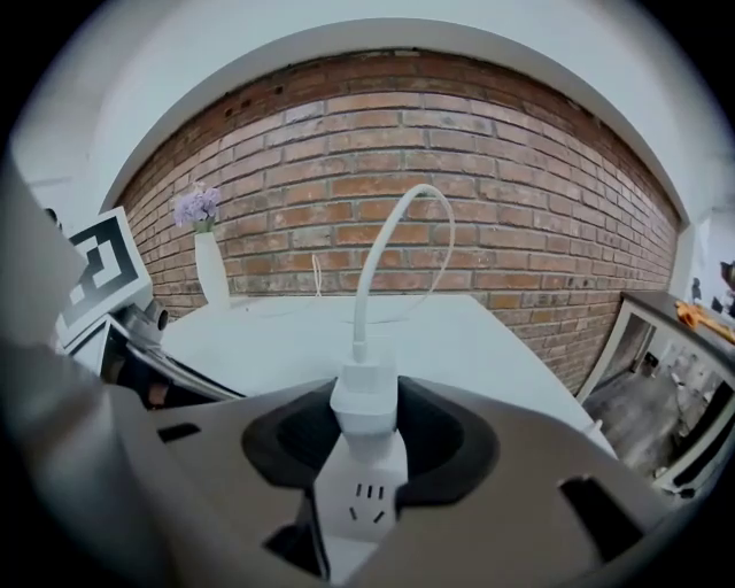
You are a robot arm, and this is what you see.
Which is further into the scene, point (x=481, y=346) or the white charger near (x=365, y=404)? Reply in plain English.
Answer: Point (x=481, y=346) is the more distant one.
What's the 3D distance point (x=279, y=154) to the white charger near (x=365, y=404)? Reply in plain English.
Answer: Straight line: 57 cm.
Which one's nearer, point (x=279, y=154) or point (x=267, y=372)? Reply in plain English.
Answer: Point (x=267, y=372) is in front.
